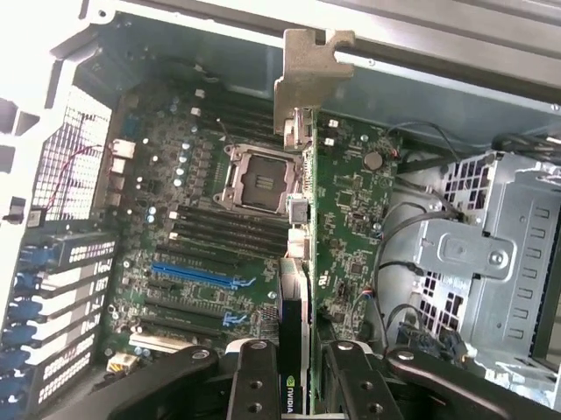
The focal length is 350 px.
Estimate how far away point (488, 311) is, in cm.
31.2
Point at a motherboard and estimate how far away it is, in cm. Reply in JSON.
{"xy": [207, 203], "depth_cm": 38.2}
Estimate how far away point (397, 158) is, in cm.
38.6
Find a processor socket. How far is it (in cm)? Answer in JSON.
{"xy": [264, 175], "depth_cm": 38.3}
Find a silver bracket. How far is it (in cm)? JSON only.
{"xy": [452, 248], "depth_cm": 31.1}
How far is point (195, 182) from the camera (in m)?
0.380
